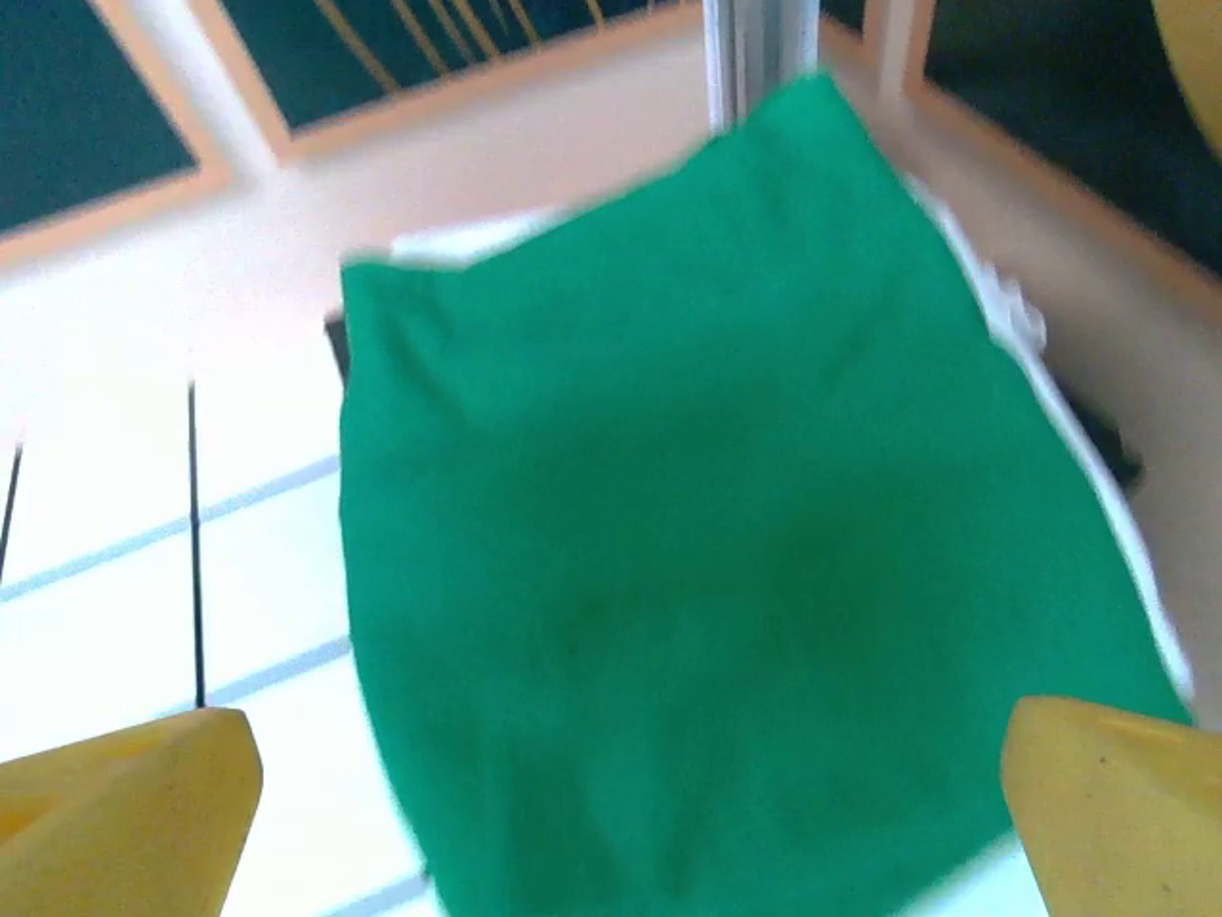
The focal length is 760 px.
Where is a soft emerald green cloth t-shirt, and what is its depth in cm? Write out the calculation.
Location: (722, 535)
Endpoints: (365, 693), (1045, 415)
Size in pixels = sqrt((1045 - 365)^2 + (693 - 415)^2) = 735 px
Actual size: about 20.4 cm
Distance from the camera = focal length * actual size / size in pixels = 760 * 20.4 / 735 = 21.1 cm
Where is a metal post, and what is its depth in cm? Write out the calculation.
Location: (760, 42)
Endpoints: (707, 64), (814, 64)
Size in pixels = 814 - 707 = 107 px
Actual size: about 5.4 cm
Distance from the camera = focal length * actual size / size in pixels = 760 * 5.4 / 107 = 38.4 cm
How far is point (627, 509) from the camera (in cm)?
22.2
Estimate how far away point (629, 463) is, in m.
0.23
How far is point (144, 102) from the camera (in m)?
0.32
